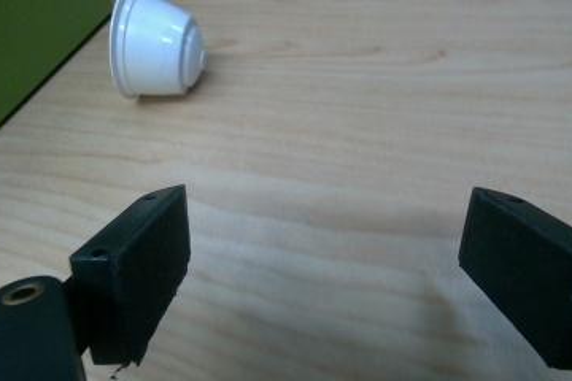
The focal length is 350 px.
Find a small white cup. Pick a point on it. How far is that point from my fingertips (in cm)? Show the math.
Where the fingertips would meet: at (317, 210), depth ~ 11.2 cm
Small white cup: at (156, 43), depth ~ 15.1 cm
Forward = object depth - fingertip depth = 15.1 - 11.2 = 3.9 cm
Right of the fingertips ~ -6.8 cm
Down from the fingertips ~ -7.1 cm
Total distance = sqrt(forward**2 + right**2 + down**2) = sqrt(3.9**2 + (-6.8)**2 + (-7.1)**2) = 10.6 cm
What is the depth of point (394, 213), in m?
0.128
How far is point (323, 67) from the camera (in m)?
0.182
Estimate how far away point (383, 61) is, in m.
0.180
